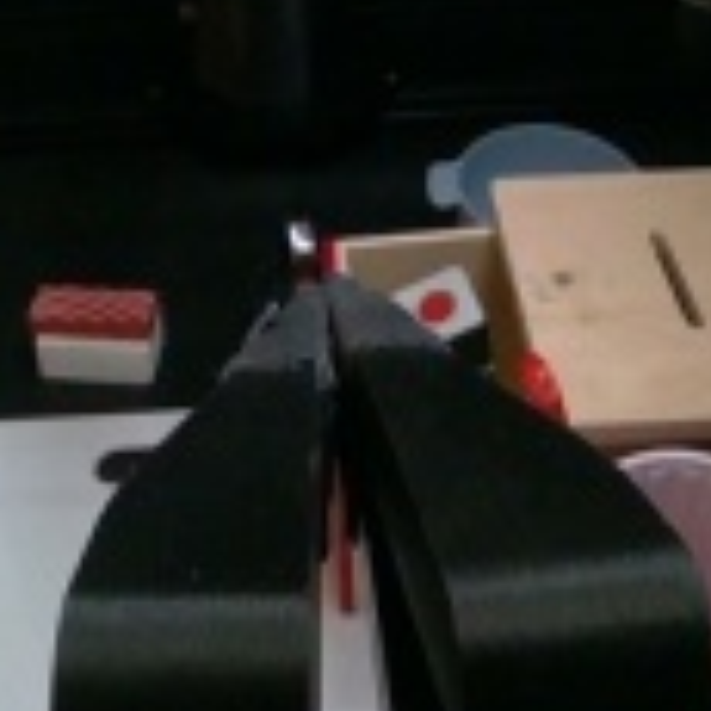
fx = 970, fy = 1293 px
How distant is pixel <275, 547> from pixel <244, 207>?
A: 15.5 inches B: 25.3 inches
B

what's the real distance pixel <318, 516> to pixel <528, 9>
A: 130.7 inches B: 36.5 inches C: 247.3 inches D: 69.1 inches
B

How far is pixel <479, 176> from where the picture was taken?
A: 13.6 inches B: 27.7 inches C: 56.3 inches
B

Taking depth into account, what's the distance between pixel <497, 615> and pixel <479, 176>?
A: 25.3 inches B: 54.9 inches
A

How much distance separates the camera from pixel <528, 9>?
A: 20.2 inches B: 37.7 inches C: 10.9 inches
B

